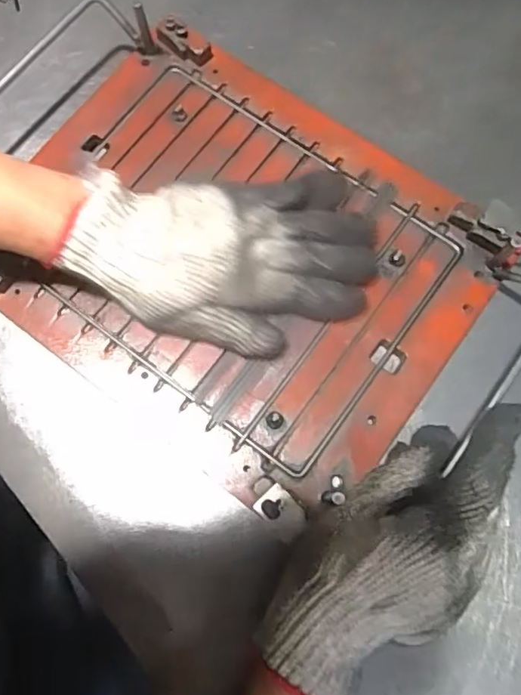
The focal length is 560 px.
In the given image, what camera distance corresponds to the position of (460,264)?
14.42 inches

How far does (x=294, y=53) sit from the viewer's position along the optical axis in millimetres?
419

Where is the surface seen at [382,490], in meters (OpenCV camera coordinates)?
(0.061, 0.072, 0.285)

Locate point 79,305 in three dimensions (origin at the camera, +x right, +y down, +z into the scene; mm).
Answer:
(-117, -27, 353)

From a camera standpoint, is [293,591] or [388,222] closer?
[293,591]

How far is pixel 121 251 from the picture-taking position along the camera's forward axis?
0.309 meters

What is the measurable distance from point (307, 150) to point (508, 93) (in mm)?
168

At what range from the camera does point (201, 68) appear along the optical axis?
400 millimetres

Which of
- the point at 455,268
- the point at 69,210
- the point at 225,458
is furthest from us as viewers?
the point at 455,268

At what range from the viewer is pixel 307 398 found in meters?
0.345

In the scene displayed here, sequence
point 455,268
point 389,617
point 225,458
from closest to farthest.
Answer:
point 389,617 < point 225,458 < point 455,268

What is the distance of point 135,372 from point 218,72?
0.748 ft

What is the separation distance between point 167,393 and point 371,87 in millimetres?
275

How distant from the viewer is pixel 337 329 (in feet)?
1.161

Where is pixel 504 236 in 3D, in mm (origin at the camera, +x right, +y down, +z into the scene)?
(153, -69, 356)

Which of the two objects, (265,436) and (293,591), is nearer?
(293,591)

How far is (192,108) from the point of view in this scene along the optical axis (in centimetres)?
39.2

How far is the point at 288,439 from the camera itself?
336mm

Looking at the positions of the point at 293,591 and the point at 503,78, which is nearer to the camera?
the point at 293,591

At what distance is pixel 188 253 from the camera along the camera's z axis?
30.9 centimetres

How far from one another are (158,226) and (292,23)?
0.748ft

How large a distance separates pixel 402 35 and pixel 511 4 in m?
0.096

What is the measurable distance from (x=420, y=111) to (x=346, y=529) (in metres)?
0.308
